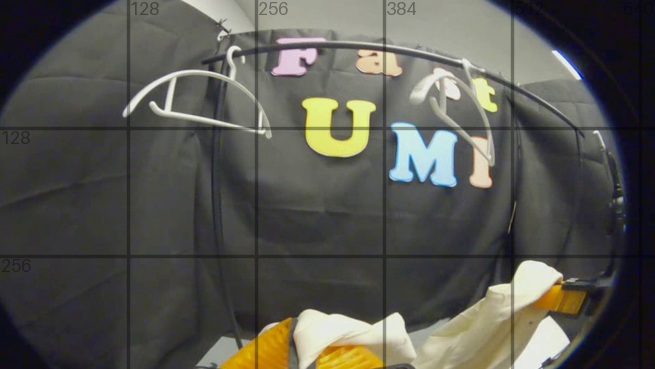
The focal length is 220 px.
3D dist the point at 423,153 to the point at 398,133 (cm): 17.0
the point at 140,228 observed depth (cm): 57.7
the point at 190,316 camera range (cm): 69.0
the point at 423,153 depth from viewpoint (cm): 100.4
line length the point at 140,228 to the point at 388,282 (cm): 113.2
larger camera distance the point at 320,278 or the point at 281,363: point at 320,278
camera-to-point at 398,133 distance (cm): 98.8
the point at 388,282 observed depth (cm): 93.8
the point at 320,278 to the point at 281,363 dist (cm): 92.2
